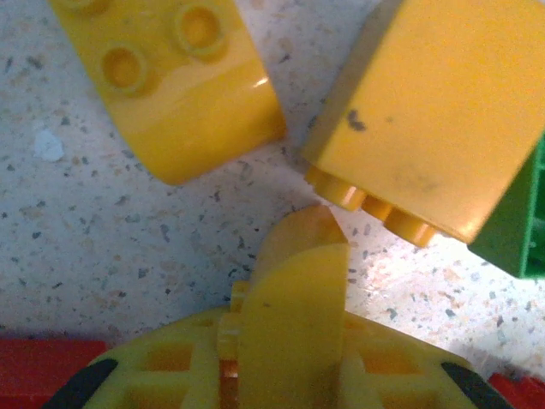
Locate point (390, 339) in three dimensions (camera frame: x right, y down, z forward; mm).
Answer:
(25, 29, 71)

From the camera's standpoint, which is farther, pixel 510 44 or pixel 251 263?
pixel 251 263

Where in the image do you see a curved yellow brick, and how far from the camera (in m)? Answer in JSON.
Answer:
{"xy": [170, 84], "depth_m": 0.063}

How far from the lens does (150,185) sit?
8.7cm

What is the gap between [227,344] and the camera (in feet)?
0.22

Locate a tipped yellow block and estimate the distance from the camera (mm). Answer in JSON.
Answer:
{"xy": [435, 119], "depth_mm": 54}

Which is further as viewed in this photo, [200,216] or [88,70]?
[200,216]

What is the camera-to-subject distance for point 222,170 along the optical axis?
86 mm

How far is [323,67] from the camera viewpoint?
8.2 centimetres

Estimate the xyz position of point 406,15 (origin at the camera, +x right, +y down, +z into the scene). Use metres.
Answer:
(0.021, -0.029, 0.051)

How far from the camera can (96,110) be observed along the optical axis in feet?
0.27

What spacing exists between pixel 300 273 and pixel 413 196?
0.93 inches

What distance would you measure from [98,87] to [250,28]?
0.04 meters

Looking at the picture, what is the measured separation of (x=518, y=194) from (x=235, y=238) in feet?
0.22

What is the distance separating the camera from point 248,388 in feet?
0.21

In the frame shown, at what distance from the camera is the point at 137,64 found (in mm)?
62

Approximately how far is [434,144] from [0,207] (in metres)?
0.10

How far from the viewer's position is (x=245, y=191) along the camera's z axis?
0.09m

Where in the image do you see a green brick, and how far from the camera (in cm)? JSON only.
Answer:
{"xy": [523, 223], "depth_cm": 6.8}

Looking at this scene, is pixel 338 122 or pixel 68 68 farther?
pixel 68 68
